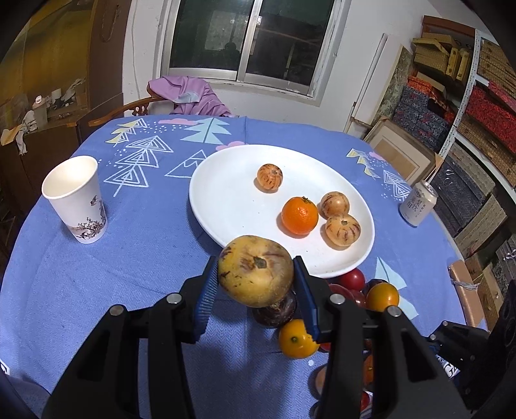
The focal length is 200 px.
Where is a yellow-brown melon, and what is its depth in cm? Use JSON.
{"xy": [256, 270], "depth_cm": 10.1}
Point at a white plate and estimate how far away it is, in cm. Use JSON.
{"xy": [225, 206], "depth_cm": 25.2}
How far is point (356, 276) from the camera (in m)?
0.187
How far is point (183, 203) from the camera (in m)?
0.251
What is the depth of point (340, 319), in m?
0.063
